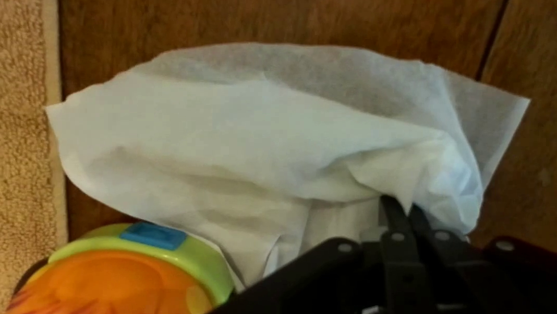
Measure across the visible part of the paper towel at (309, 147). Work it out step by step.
True size ≈ 18.9 cm
Endpoints: (87, 194), (529, 101)
Size in the image = √((529 − 87)² + (194 − 101)²) = 452 px
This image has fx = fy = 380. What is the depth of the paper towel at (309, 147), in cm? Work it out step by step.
Depth = focal length × true size / size in the image = 380 × 18.9 / 452 = 15.9 cm
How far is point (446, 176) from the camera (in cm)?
14.5
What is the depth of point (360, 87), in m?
0.153
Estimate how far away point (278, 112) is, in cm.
15.1
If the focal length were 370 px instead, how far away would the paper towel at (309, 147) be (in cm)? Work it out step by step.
Depth = focal length × true size / size in the image = 370 × 18.9 / 452 = 15.5 cm
